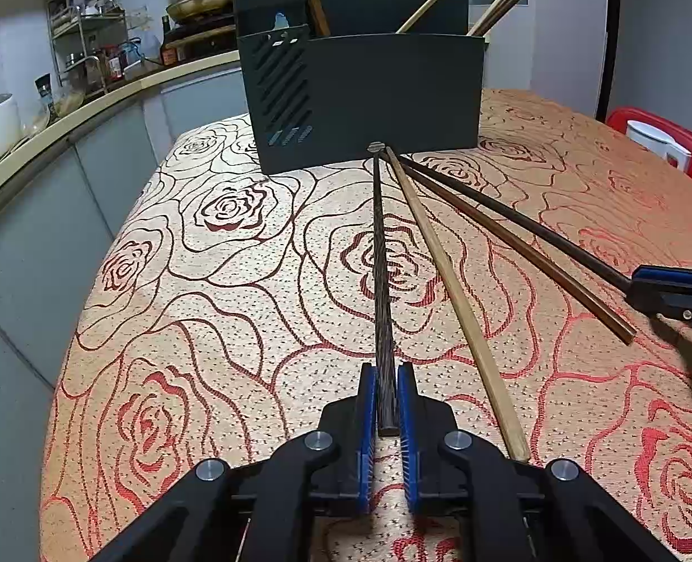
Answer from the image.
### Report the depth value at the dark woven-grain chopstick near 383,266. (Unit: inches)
7.2 in.

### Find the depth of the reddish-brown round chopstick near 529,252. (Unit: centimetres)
The camera is 17.6 cm from the reddish-brown round chopstick near 529,252.

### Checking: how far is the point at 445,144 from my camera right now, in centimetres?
About 30.3 cm from the camera.

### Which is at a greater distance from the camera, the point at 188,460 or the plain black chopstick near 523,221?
It's the plain black chopstick near 523,221.

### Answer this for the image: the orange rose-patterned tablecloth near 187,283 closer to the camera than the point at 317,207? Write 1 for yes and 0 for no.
1

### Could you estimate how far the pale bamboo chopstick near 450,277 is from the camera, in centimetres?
About 16.8 cm.

